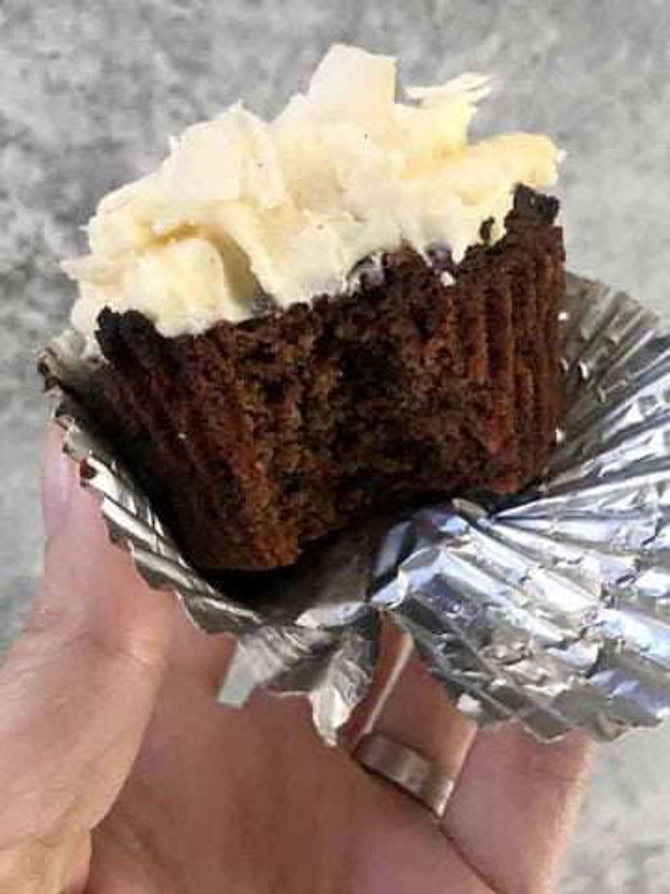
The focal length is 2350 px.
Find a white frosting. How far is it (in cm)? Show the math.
Location: (302, 196)
Opposite edges: (71, 274), (544, 136)
Span in pixels = sqrt((544 - 71)^2 + (274 - 136)^2) = 493 px
Actual span ≈ 6.5 cm
Distance from the camera = focal length * actual span / span in pixels = 2350 * 6.5 / 493 = 31.0 cm
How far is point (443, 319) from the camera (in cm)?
32.1
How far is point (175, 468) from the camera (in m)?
0.328
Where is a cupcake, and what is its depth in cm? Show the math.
Location: (324, 315)
Opposite edges: (127, 460), (551, 148)
Span in pixels = sqrt((551 - 127)^2 + (460 - 148)^2) = 526 px
Actual span ≈ 7.2 cm
Distance from the camera = focal length * actual span / span in pixels = 2350 * 7.2 / 526 = 32.2 cm
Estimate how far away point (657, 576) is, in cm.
34.1
